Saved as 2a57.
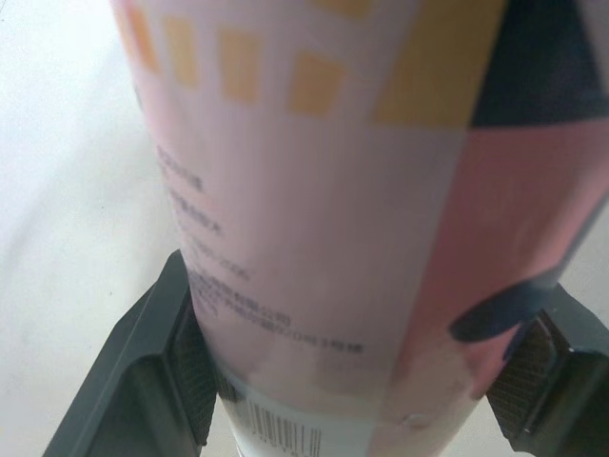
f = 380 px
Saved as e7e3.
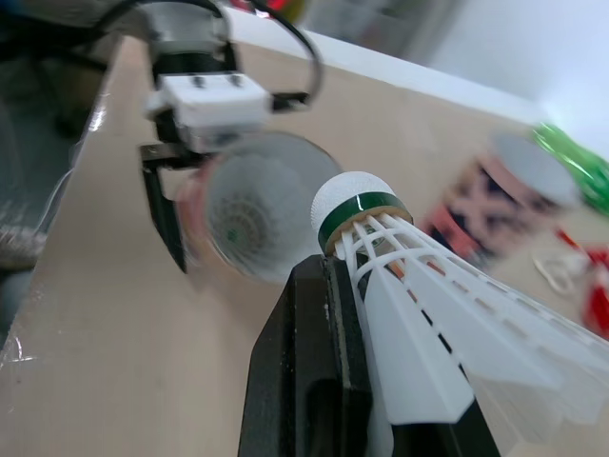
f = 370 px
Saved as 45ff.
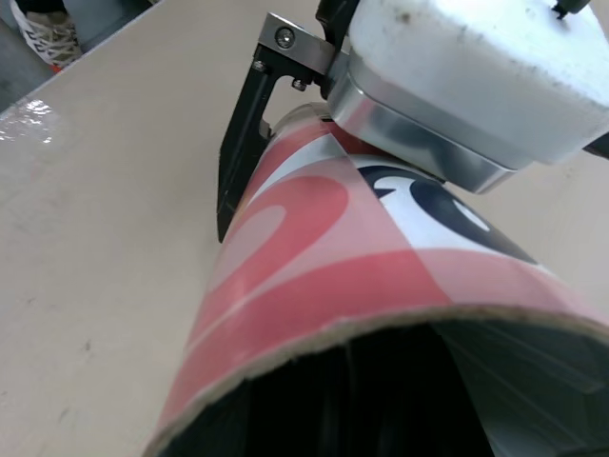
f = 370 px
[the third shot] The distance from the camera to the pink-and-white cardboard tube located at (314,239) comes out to 6.0 cm.
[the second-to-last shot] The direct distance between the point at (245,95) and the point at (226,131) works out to 2.2 cm.
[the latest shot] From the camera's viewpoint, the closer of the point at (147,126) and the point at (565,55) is the point at (565,55).
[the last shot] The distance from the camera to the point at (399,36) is 6.3 cm.
